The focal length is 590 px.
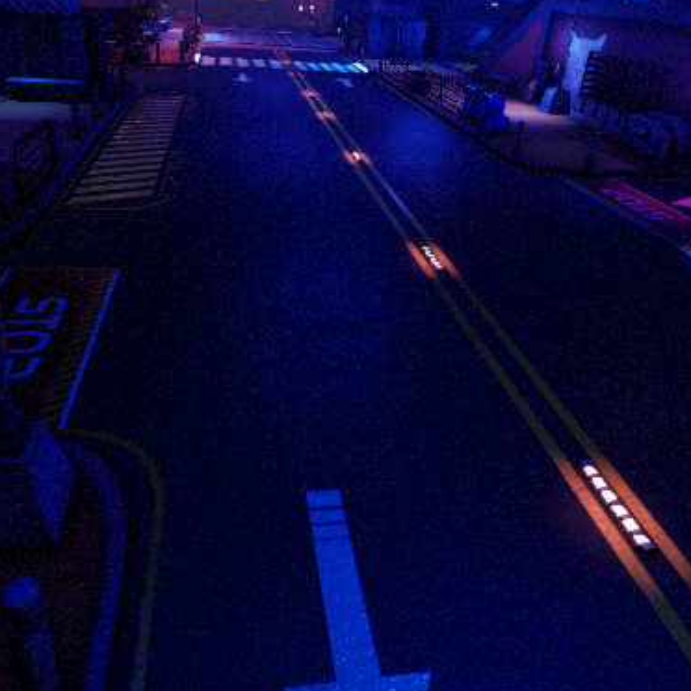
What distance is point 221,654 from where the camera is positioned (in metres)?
4.89

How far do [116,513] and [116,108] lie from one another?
18.7m

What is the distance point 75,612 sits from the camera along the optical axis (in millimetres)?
4824

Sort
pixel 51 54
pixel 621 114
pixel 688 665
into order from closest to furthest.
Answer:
1. pixel 688 665
2. pixel 51 54
3. pixel 621 114

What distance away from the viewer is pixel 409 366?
8.46 meters

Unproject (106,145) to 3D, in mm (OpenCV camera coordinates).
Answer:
(-7074, -5947, 16705)

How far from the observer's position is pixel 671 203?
16374 mm

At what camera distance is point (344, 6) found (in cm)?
5875

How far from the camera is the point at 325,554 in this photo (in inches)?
226

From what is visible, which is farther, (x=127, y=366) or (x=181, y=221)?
(x=181, y=221)

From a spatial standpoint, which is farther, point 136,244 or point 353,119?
point 353,119

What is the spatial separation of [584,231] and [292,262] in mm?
7217

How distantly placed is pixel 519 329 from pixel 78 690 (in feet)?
24.6

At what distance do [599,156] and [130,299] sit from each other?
16723 mm

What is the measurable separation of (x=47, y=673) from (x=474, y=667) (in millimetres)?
3135

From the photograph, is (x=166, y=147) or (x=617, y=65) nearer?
(x=166, y=147)

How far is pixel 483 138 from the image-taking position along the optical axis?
2074 cm

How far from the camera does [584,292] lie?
1103cm

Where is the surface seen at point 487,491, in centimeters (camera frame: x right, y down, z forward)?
(150, 151, 663)

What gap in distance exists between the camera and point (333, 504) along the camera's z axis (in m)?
6.26

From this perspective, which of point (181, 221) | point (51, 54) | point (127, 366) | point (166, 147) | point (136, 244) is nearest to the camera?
point (127, 366)

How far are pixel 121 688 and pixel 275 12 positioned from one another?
8515 cm

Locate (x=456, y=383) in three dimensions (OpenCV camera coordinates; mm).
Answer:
(1476, 462, 8232)
